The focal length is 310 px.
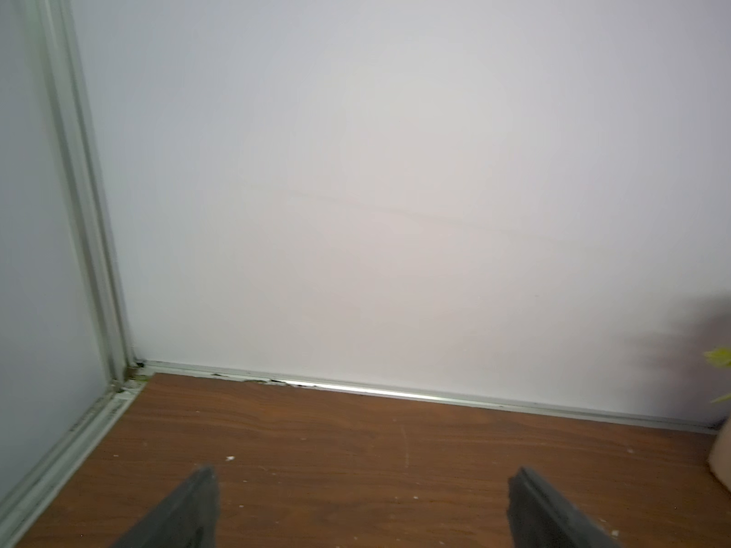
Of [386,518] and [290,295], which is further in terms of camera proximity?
[290,295]

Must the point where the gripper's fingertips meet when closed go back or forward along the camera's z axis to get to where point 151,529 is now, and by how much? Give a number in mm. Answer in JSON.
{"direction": "back", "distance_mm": 28}

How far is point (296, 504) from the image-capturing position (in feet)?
1.101

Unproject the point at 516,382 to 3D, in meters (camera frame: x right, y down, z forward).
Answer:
(0.278, 0.188, 0.557)

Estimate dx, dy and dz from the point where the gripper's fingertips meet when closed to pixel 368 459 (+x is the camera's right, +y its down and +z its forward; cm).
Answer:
(0.5, 18.1, 31.3)

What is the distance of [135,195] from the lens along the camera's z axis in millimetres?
431

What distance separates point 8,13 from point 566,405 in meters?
0.899

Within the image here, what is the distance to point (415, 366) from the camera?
53.8 centimetres

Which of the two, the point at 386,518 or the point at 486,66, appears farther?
the point at 486,66

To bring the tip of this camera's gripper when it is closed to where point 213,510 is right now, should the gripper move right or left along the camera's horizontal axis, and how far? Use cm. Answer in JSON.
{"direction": "left", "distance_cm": 4.2}

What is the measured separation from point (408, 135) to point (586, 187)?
259 millimetres

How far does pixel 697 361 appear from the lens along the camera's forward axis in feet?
1.818

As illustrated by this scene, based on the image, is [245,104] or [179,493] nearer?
[179,493]

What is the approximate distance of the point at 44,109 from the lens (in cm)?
34.2

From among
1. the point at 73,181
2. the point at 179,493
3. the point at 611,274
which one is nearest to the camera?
the point at 179,493

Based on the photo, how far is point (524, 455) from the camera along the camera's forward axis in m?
0.456

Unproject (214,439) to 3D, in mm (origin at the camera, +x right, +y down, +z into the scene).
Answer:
(-203, 209, 396)

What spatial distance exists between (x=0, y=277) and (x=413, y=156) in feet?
1.549

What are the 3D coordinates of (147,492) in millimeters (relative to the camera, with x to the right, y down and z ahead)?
(-242, 227, 320)

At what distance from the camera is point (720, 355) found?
1.509 ft

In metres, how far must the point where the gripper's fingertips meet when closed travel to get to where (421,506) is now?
0.345

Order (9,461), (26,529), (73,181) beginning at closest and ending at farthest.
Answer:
1. (26,529)
2. (9,461)
3. (73,181)

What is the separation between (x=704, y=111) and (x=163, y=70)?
67.2 cm

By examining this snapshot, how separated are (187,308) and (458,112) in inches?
18.69

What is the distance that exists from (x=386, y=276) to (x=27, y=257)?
16.98 inches

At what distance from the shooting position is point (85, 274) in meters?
0.412

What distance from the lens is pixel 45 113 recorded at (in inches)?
13.53
